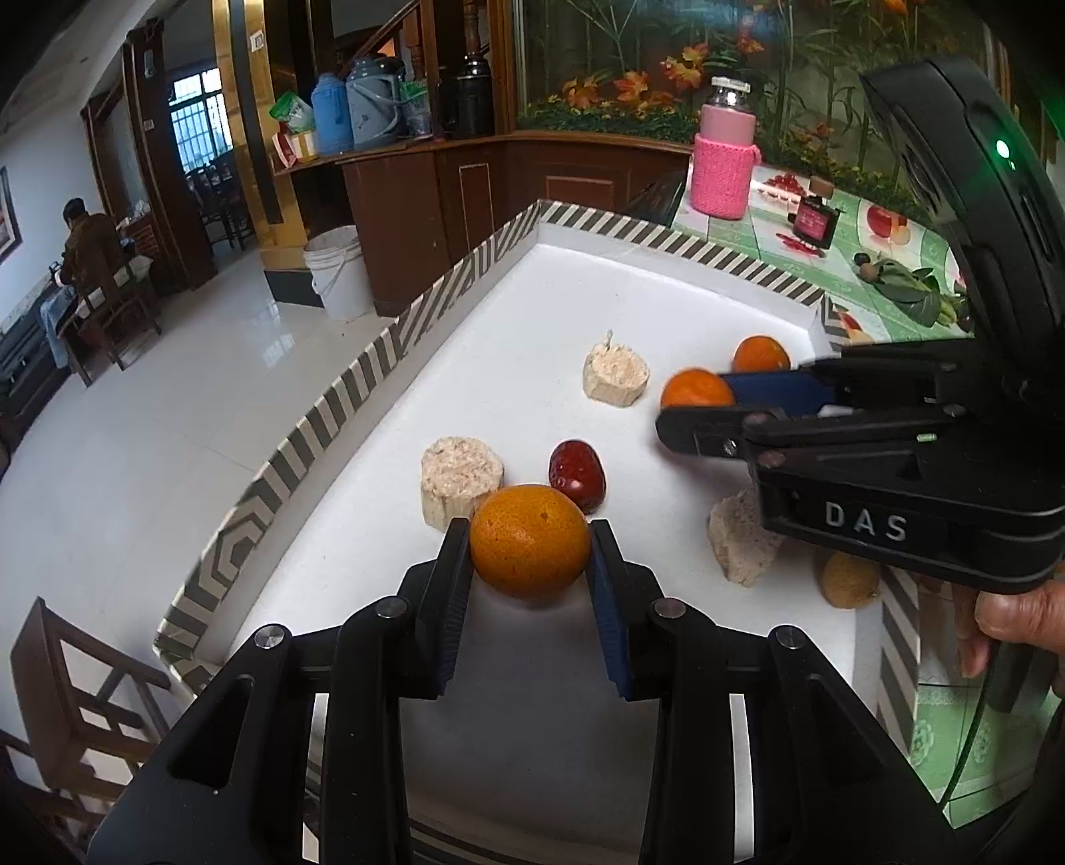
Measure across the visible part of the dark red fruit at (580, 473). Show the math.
Actual span ≈ 2.4 cm
Edge pixels: (553, 452), (605, 494)
Span in the image = sqrt((605 - 553)^2 + (494 - 452)^2) = 67 px
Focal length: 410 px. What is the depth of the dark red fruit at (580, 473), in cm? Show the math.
Distance = focal length * actual span / span in the image = 410 * 2.4 / 67 = 14.7 cm
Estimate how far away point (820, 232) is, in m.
0.375
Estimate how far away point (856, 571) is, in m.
0.110
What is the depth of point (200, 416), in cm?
132.7
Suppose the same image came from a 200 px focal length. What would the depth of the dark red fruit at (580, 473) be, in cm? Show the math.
Distance = focal length * actual span / span in the image = 200 * 2.4 / 67 = 7.2 cm
